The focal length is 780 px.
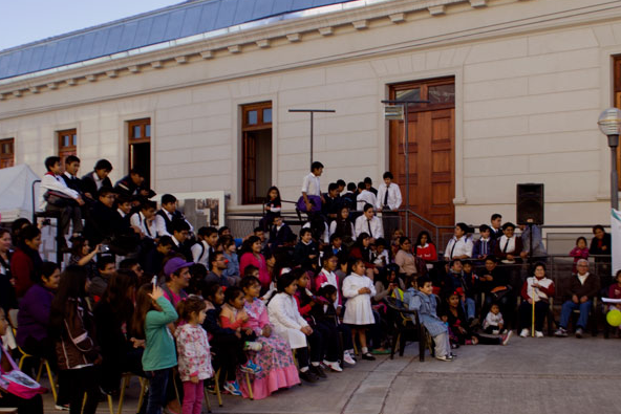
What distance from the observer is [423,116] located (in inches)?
727

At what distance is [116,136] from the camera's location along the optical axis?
78.5 feet

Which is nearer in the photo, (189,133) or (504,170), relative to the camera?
(504,170)

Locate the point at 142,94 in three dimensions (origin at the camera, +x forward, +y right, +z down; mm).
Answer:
(23496, -5021, -3344)

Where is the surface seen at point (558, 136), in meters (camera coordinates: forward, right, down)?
(16.26, 5.23, -1.48)

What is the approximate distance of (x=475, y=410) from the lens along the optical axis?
8116 mm

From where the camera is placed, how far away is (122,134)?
23.8 m

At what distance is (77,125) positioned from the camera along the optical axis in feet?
82.1

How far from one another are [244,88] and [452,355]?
38.8 ft

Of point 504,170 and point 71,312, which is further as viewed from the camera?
point 504,170

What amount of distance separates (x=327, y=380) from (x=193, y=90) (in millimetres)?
14044

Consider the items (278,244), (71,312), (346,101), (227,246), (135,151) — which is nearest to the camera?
(71,312)

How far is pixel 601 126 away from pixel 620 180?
2741 mm

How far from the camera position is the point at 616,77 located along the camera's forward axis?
15971 millimetres

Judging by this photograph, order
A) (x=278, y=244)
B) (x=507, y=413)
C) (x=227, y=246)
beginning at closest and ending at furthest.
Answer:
(x=507, y=413) → (x=227, y=246) → (x=278, y=244)

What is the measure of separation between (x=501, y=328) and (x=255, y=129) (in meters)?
10.2

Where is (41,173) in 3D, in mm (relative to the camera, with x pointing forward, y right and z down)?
(25126, -8580, -1062)

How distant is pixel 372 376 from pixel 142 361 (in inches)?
151

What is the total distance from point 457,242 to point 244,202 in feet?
25.6

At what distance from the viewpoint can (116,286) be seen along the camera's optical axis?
7509mm

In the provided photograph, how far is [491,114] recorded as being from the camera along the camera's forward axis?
1716 cm

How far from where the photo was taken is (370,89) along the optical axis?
18912 millimetres

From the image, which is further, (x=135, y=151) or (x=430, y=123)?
(x=135, y=151)
